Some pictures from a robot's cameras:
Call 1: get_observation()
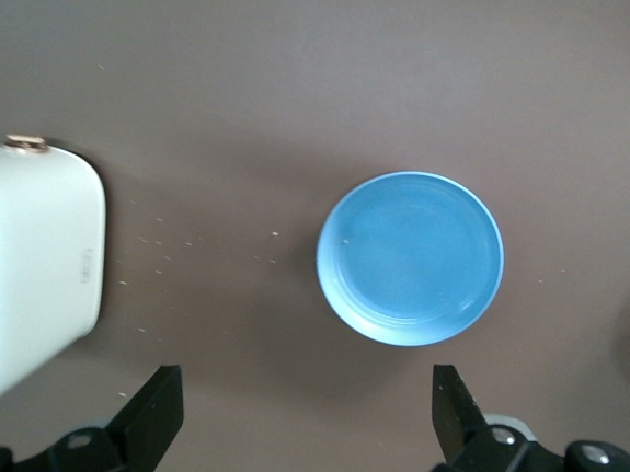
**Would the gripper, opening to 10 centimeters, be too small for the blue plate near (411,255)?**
Yes.

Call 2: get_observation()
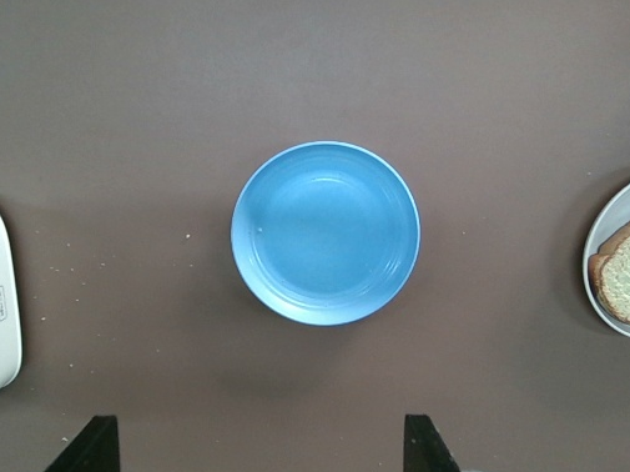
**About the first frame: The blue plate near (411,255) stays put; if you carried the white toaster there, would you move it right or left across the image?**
right

